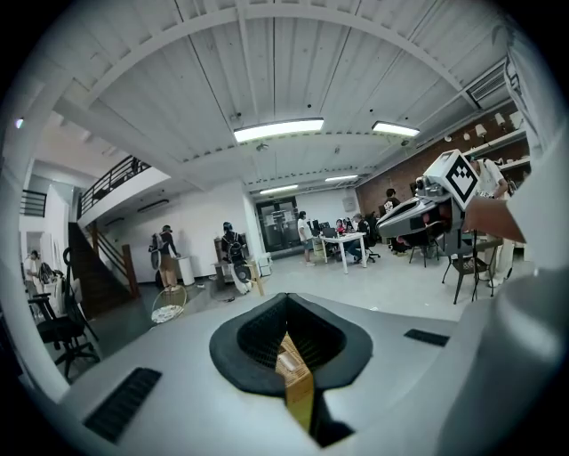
Which is further off, point (393, 175) or point (169, 276)?
(1) point (393, 175)
(2) point (169, 276)
(1)
Answer this for the image: point (337, 196) closer to the camera than point (222, 111)?
(1) No
(2) Yes
(1)
Would you say point (222, 131) is behind point (252, 140), depth-wise, from the camera's view?
(1) No
(2) Yes
(1)
Check whether the distance from the camera to point (351, 263) exceeds 5 metres.
(1) No
(2) Yes
(1)
